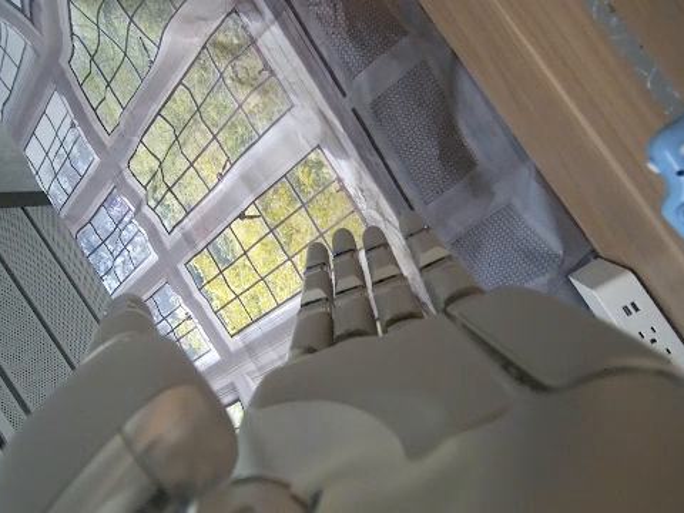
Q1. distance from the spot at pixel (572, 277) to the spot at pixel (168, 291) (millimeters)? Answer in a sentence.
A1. The real-world distance between the spot at pixel (572, 277) and the spot at pixel (168, 291) is approximately 710 mm.

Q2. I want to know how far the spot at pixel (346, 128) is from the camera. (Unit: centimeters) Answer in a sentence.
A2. The distance between the lens and the spot at pixel (346, 128) is 49.1 cm.

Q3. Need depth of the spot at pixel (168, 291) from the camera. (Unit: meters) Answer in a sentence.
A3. The spot at pixel (168, 291) has a depth from the camera of 0.635 m.

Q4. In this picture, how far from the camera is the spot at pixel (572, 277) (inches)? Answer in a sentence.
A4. The z-distance from the camera to the spot at pixel (572, 277) is 19.8 in.

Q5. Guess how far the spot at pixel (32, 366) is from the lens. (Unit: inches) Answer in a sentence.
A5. Seen from the camera, the spot at pixel (32, 366) lies at a depth of 41.0 in.

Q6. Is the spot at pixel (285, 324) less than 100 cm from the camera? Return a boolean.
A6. true

